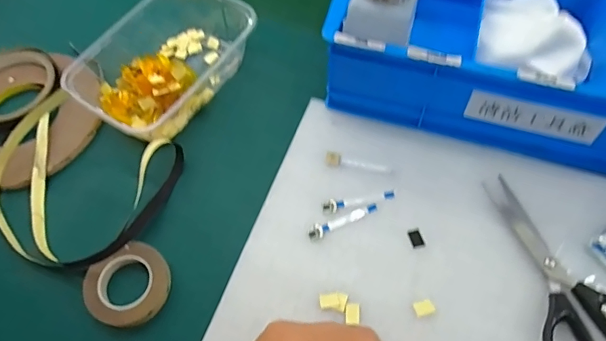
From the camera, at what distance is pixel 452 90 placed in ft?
1.215

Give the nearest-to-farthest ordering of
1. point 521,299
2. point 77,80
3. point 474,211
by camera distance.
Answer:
point 521,299 < point 474,211 < point 77,80

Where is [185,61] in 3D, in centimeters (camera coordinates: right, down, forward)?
(-12.0, -11.2, 47.1)

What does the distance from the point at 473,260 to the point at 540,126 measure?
12.2cm

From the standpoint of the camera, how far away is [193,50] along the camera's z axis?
474 millimetres

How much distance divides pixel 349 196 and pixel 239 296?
0.387ft

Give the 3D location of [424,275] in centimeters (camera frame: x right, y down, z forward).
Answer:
(9.1, 7.9, 34.5)

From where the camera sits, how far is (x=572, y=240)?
35.0 cm

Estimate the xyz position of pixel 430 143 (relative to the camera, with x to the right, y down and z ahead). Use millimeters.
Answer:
(111, -24, 401)

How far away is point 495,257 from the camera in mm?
345

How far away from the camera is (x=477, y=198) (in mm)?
371

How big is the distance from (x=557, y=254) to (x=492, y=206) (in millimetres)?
58

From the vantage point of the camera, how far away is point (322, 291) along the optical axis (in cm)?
34.2

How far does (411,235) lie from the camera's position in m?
0.361

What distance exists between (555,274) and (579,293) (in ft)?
0.062

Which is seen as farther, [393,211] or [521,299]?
[393,211]

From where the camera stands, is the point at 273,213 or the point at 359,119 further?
the point at 359,119

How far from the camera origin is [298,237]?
1.200 ft

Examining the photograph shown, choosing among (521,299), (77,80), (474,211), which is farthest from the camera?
(77,80)

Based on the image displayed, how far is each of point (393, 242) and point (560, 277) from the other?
12.1 centimetres

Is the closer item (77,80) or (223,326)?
(223,326)

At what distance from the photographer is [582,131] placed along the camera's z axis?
359 millimetres

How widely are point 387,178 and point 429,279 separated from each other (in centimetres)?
8.9
